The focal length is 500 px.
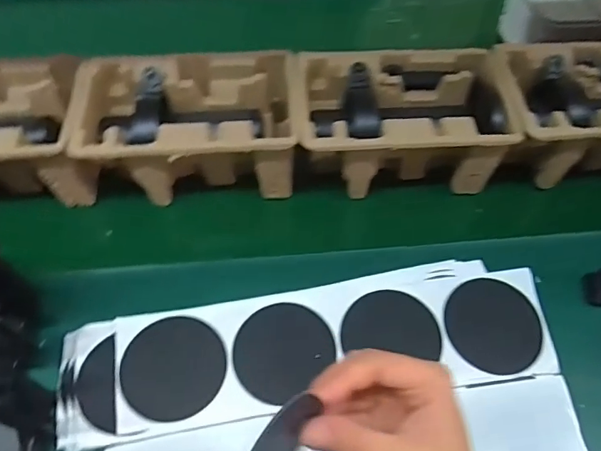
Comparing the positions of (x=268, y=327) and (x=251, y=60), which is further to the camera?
(x=251, y=60)

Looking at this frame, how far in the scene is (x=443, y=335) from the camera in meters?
0.466

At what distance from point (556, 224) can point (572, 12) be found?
26.8 centimetres

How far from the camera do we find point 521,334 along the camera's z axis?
0.465 metres

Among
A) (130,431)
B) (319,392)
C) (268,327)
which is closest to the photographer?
(319,392)

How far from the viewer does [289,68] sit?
56.0cm

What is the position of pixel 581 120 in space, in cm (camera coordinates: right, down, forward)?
(30.6, -11.4, 52.9)

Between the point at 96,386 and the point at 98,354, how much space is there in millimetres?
30

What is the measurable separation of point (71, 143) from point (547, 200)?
0.564 metres

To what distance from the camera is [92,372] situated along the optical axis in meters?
0.452

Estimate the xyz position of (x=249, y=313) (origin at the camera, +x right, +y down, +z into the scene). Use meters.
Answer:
(-0.049, 0.085, 0.481)

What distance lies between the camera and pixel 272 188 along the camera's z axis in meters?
0.562

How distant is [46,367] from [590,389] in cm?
53.9

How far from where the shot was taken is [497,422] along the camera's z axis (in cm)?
43.5

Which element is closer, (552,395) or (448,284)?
(552,395)

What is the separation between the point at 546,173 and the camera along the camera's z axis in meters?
0.568

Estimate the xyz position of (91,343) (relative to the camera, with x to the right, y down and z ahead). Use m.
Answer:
(-0.194, 0.110, 0.468)

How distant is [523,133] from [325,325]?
28.0 centimetres

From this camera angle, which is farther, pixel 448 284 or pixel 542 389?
pixel 448 284

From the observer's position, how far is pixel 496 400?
0.445 m

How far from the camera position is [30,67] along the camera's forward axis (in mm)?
568

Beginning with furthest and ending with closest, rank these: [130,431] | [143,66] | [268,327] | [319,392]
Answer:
[143,66], [268,327], [130,431], [319,392]

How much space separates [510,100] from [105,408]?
49.7cm
